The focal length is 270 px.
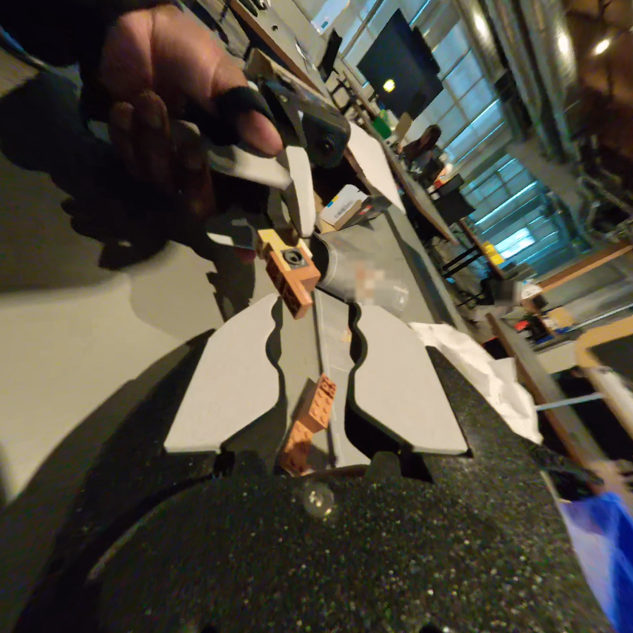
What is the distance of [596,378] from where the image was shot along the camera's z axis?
0.418m

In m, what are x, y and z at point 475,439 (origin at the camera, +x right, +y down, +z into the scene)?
(0.039, 0.030, 0.065)

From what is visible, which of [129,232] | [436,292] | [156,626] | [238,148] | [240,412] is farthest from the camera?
[436,292]

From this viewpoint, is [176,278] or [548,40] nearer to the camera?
[176,278]

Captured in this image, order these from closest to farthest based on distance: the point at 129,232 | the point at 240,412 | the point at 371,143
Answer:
the point at 240,412
the point at 129,232
the point at 371,143

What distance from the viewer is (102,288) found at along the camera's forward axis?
0.150 m

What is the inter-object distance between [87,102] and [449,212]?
3620 mm

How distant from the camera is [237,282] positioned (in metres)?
0.223

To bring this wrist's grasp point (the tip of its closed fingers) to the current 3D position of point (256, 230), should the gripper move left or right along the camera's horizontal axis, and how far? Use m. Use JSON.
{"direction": "left", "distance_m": 0.047}

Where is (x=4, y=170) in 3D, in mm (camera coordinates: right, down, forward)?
(-174, -81, 148)

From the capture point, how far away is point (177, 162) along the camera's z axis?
171 millimetres

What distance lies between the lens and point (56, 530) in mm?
97

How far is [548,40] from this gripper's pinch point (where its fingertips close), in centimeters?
613.3

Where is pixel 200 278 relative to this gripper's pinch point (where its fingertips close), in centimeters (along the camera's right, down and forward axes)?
(-8.7, -1.9, 5.5)

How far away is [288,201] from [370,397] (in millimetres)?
134

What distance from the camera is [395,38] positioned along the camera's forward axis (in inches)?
170.61

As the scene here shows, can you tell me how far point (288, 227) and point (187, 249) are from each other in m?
0.086

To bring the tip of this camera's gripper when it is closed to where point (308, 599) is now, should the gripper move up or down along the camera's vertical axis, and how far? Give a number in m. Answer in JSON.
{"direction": "down", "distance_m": 0.051}

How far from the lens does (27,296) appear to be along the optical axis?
0.415 ft

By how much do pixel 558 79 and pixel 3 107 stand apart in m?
6.550

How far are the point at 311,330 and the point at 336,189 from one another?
0.355m

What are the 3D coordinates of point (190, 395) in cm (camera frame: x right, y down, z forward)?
(-3.5, 2.2, 7.4)

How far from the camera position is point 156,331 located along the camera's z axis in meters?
0.158

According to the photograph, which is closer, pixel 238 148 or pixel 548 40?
pixel 238 148

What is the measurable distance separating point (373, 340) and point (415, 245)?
747mm

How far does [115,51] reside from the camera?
5.94 inches

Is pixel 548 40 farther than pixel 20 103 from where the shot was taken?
Yes
